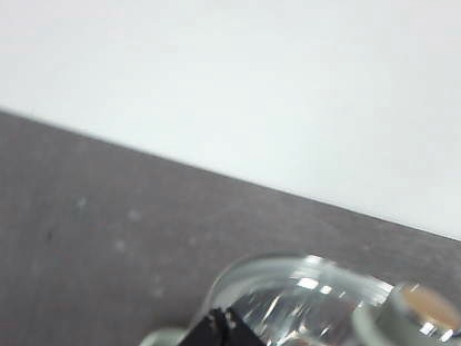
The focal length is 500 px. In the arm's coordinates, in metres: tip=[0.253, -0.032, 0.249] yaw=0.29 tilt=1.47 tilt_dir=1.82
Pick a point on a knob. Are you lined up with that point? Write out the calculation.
Knob: pixel (410, 335)
Where the gripper would land if lowered vertically: below the image
Offset right in the image: about 0.134 m
Offset up in the image: about 0.117 m
Image right, in the arm's axes = (cos(yaw), sin(yaw)) = (cos(0.29), sin(0.29)) = (0.958, 0.286)
Image up, in the arm's axes = (-sin(yaw), cos(yaw)) = (-0.286, 0.958)
Move = offset right * image right + offset up * image up = 0.134 * (0.958, 0.286) + 0.117 * (-0.286, 0.958) = (0.095, 0.150) m
Target = tip + move = (0.253, -0.032) + (0.095, 0.150) = (0.348, 0.118) m
Distance to move = sqrt(0.095^2 + 0.150^2) = 0.178 m
Lined up (within 0.02 m)? 0.178 >= 0.02, so no
